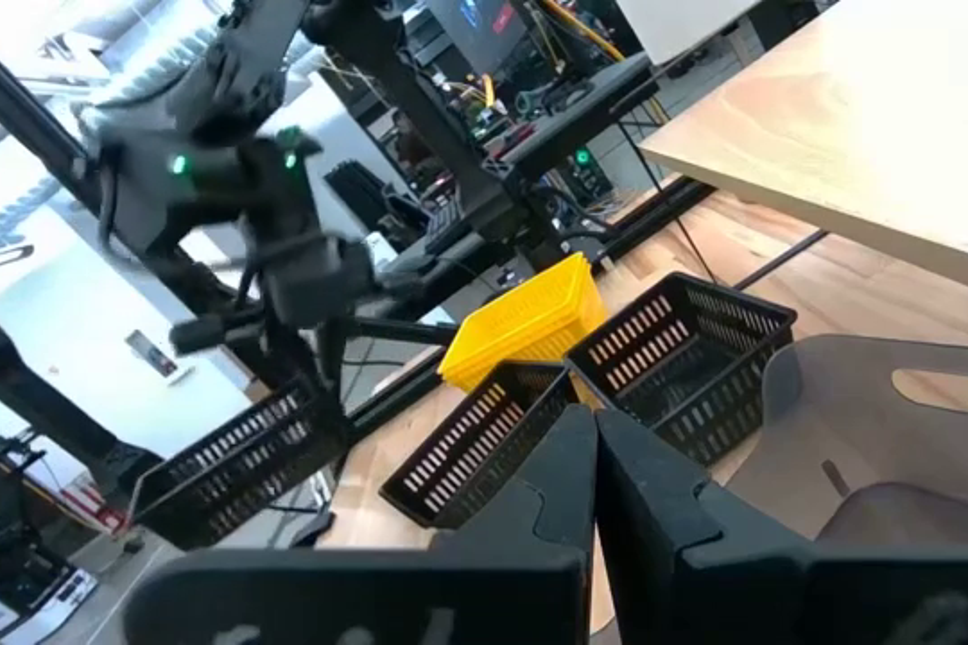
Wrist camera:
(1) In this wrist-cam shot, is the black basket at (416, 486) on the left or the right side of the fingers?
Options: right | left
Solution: left
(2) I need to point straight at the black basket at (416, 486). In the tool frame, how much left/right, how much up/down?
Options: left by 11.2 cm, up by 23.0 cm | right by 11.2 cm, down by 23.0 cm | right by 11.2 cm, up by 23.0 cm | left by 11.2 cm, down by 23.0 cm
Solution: left by 11.2 cm, down by 23.0 cm
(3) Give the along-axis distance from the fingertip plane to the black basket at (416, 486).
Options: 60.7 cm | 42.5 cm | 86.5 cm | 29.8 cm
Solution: 29.8 cm
